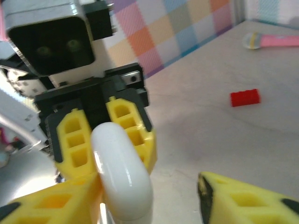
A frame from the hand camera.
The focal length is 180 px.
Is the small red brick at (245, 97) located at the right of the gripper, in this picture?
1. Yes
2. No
1
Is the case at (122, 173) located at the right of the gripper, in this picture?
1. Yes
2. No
2
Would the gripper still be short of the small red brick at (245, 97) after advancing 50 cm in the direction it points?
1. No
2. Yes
1
